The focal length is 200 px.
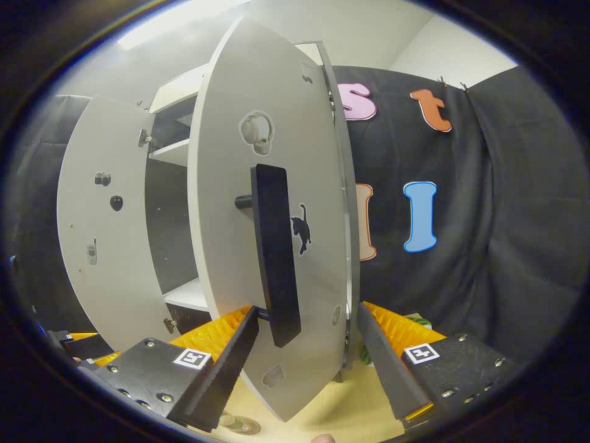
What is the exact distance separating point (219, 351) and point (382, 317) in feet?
0.340

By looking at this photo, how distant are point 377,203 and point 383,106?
46.8cm

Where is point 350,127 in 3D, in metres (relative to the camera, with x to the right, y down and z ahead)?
(0.208, -0.410, 0.649)

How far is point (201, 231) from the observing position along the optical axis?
0.385 ft

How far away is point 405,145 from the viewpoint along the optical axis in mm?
613

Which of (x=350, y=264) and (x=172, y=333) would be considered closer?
(x=350, y=264)

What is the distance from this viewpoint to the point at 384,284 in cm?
66.6

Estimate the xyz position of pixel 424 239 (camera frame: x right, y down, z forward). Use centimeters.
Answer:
(48.7, 7.5, 62.4)

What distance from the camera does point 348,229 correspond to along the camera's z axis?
314 millimetres

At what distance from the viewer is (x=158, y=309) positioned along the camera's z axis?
384mm

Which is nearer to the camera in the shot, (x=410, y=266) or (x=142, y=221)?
(x=142, y=221)

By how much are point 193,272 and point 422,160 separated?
0.957 meters

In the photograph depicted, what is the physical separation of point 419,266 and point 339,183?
0.586m

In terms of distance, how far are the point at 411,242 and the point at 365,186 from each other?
0.965 feet

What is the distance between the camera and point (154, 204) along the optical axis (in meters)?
0.457

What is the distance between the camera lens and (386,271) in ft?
2.172

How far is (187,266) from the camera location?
571 millimetres

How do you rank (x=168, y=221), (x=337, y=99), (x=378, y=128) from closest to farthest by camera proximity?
(x=337, y=99) → (x=168, y=221) → (x=378, y=128)

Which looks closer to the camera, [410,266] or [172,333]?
[172,333]

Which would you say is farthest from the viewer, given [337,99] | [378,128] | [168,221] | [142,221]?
[378,128]

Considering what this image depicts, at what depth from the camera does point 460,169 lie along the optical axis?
0.566 meters

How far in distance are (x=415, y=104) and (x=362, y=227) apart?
0.661m

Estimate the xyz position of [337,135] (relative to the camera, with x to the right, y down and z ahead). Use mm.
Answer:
(72, -170, 304)
